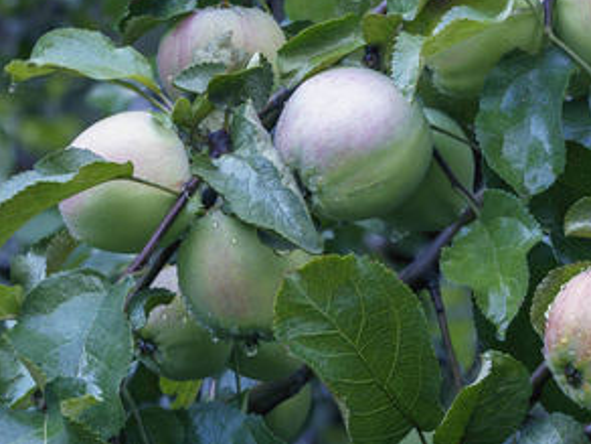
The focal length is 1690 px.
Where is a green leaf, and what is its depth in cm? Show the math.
Location: (363, 347)
Opposite edges: (310, 262), (428, 430)
Apparent size = sqrt((428 - 310)^2 + (430 - 262)^2) = 205 px
True size ≈ 8.3 cm
Distance from the camera = focal length * true size / apparent size = 1690 * 8.3 / 205 = 68.4 cm
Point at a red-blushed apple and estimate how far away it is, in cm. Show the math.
Location: (355, 142)
Opposite edges: (298, 88), (407, 195)
Apparent size = sqrt((407 - 298)^2 + (195 - 88)^2) = 153 px
True size ≈ 6.6 cm
Distance from the camera = focal length * true size / apparent size = 1690 * 6.6 / 153 = 72.9 cm
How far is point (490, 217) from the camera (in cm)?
76.0
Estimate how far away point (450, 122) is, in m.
0.807
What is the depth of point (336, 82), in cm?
73.1
